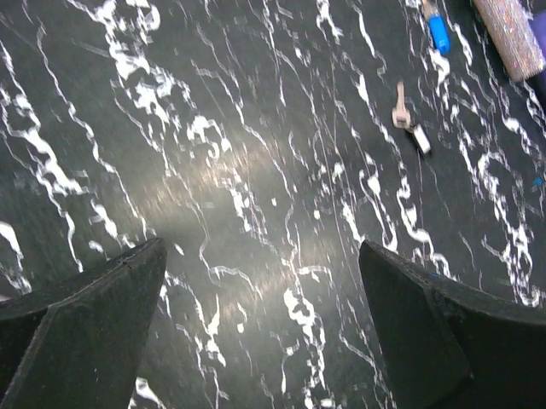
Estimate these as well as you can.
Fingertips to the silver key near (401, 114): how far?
about 32cm
